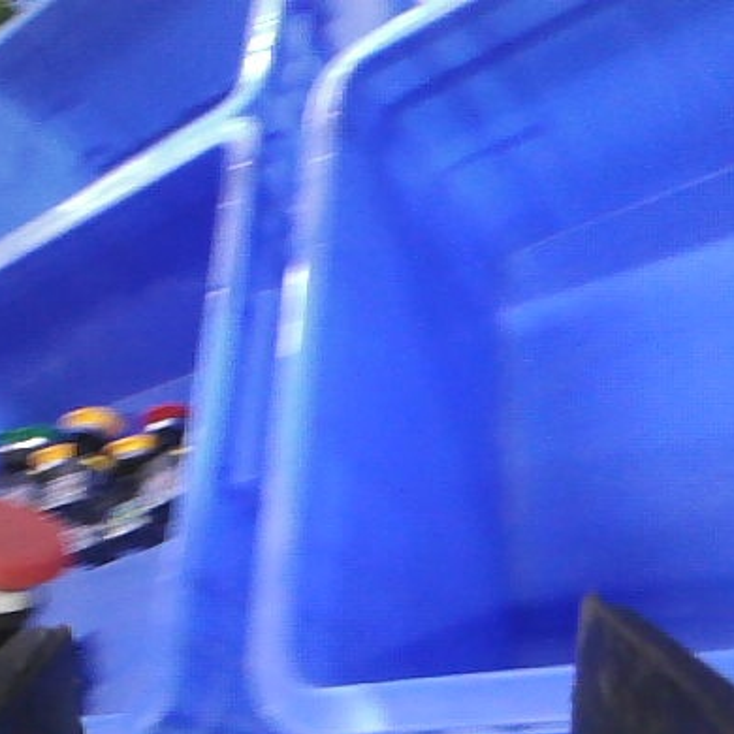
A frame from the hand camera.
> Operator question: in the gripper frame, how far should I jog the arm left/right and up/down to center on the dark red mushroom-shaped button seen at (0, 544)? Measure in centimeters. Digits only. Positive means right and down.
(-8.4, 4.3)
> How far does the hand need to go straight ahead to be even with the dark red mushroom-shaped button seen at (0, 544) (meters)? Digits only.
0.119
